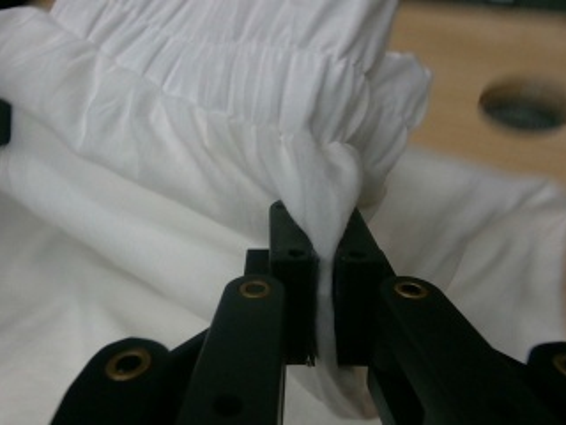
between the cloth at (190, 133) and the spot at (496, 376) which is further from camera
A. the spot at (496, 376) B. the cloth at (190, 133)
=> B
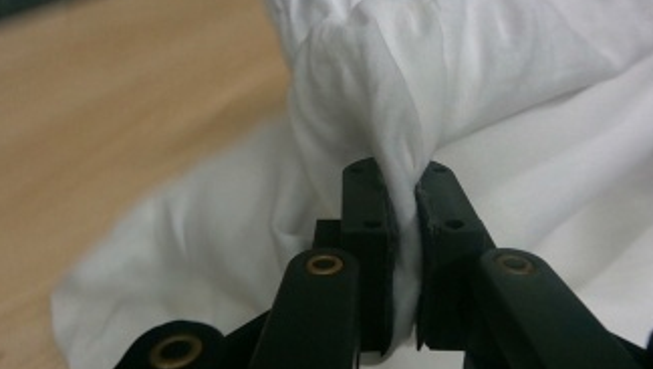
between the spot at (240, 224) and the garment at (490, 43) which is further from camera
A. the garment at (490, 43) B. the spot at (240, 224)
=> B
